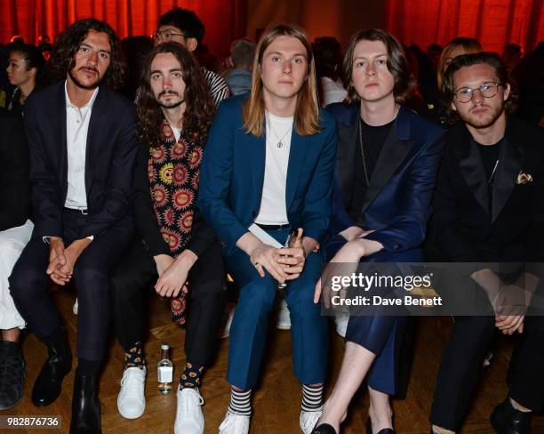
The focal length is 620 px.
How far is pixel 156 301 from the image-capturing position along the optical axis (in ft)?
11.2

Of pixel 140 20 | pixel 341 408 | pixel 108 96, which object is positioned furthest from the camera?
pixel 140 20

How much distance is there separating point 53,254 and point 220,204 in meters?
0.69

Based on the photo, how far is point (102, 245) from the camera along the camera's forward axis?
2.47 metres

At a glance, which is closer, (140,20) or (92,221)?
(92,221)

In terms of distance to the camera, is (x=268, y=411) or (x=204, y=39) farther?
(x=204, y=39)

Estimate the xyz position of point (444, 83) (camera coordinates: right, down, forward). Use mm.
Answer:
(720, -557, 2578)

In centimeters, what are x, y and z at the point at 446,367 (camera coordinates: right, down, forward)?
(63, 55, 224)

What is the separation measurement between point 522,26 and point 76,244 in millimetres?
9194

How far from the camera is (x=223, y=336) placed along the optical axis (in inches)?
119

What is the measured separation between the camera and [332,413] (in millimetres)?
2182

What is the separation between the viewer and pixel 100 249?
8.05 ft

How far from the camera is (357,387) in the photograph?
224 cm

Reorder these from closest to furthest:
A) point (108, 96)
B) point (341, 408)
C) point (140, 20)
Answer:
point (341, 408), point (108, 96), point (140, 20)

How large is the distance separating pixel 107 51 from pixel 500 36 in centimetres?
865

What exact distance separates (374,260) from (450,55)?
1.46 m

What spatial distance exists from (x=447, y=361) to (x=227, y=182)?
3.54ft

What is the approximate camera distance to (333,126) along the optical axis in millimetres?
2531

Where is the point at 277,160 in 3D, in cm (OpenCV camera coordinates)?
(2, -23, 250)

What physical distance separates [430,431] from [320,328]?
58cm

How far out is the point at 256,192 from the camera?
2.49 metres

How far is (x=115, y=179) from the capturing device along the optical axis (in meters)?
2.61

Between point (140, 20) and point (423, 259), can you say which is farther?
point (140, 20)
